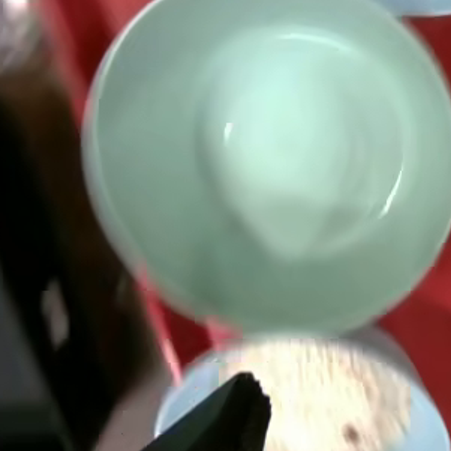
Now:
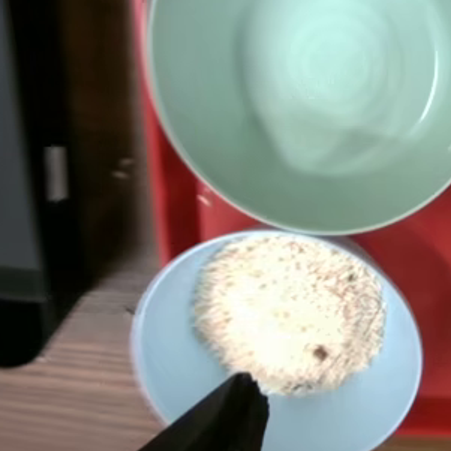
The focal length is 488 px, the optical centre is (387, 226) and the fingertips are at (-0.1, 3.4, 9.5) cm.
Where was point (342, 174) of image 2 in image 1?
[333, 253]
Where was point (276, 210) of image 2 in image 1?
[276, 309]
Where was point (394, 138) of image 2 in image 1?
[377, 206]
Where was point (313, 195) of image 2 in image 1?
[310, 282]
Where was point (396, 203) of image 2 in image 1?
[394, 274]
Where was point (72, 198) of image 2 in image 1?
[77, 332]
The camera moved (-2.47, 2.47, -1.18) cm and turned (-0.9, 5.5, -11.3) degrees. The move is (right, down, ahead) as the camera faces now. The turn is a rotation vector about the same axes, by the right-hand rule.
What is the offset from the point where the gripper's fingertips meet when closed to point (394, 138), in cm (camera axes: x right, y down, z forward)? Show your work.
Same point in image 1: (377, 206)
Lens distortion: small
With the camera's turn undone = (377, 206) rotated by (0.9, -5.5, 11.3) degrees = (335, 192)
Shift in x = 335 − 394 = -59 px
Pixels from centre = 335 − 387 = -52 px
Depth = (focal length × move right − pixels from centre × move ahead) ÷ shift = (488 × (-2.47) − (-52) × (-1.18)) ÷ (-59) = (-1205.36 − 61.36) ÷ (-59) = -1266.72 ÷ (-59) = 21.5 cm
Right of the camera = (x − centre x) × depth ÷ focal length = (394 − 387) × 21.5 ÷ 488 = 0.3 cm
Down from the camera = (y − centre y) × depth ÷ focal length = (138 − 226) × 21.5 ÷ 488 = -3.9 cm
From the fingertips = (right, down, depth) − fingertips = (0.3, -3.9, 21.5) − (-0.1, 3.4, 9.5) = (0.4, -7.3, 12.0) cm
Between the fingers? no
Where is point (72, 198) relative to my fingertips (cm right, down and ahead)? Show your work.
Same point in image 1: (77, 332)
Lens distortion: small
With the camera's turn undone = (77, 332) rotated by (0.9, -5.5, 11.3) degrees = (-8, 259)
Shift in x = -8 − 72 = -80 px
Pixels from centre = -8 − 387 = -395 px
Depth = (focal length × move right − pixels from centre × move ahead) ÷ shift = (488 × (-2.47) − (-395) × (-1.18)) ÷ (-80) = (-1205.36 − 466.1) ÷ (-80) = -1671.46 ÷ (-80) = 20.9 cm
Right of the camera = (x − centre x) × depth ÷ focal length = (72 − 387) × 20.9 ÷ 488 = -13.5 cm
Down from the camera = (y − centre y) × depth ÷ focal length = (198 − 226) × 20.9 ÷ 488 = -1.2 cm
From the fingertips = (right, down, depth) − fingertips = (-13.5, -1.2, 20.9) − (-0.1, 3.4, 9.5) = (-13.4, -4.6, 11.4) cm
Between the fingers? no
